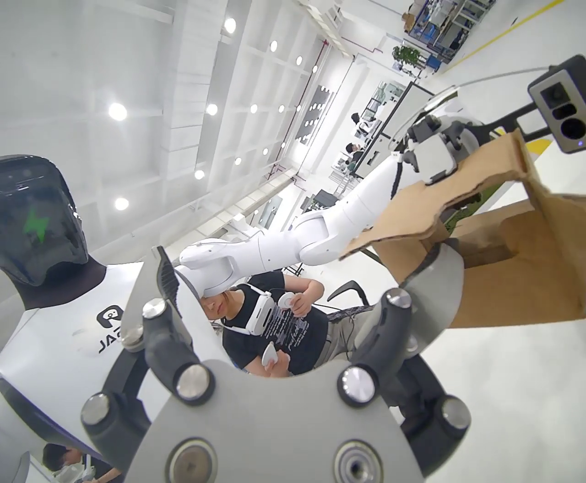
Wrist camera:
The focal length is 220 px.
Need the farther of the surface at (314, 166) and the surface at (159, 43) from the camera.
The surface at (314, 166), I'd say.
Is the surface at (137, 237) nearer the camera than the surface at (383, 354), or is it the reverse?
The surface at (383, 354), by the look of it.
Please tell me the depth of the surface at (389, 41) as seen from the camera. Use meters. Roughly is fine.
Close to 4.9 meters.
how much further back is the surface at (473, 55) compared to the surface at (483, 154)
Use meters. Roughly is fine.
Something like 2.9 meters.
